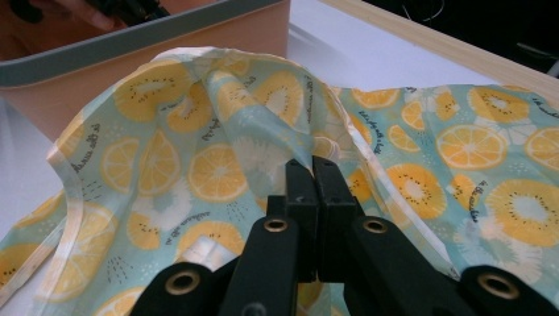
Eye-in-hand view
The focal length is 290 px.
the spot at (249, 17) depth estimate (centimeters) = 25.8
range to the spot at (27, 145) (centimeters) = 25.8
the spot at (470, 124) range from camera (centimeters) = 24.9
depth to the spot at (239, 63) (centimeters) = 16.5
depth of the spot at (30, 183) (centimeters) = 23.1
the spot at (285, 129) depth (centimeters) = 13.6
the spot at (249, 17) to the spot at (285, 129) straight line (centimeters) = 16.9
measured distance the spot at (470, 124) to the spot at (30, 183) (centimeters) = 37.2
